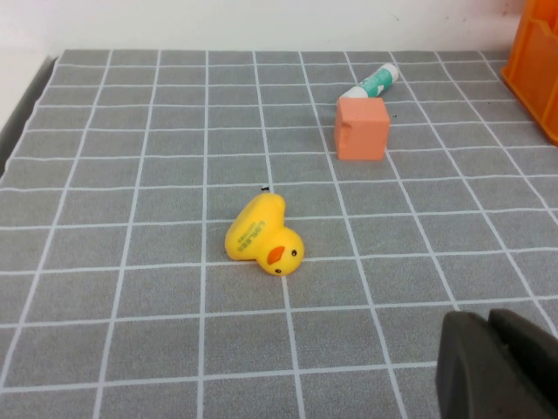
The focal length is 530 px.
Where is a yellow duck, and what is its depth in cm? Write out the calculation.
Pixel: (258, 236)
Opposite edges: (235, 219), (302, 245)
Apparent span = √((302 − 235)² + (245 − 219)²) = 72 px
True span ≈ 4.3 cm
Distance = focal length × true span ÷ apparent span = 530 × 4.3 ÷ 72 = 31.7 cm
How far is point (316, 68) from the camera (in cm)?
54.4
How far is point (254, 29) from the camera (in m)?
0.558
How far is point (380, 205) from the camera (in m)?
0.379
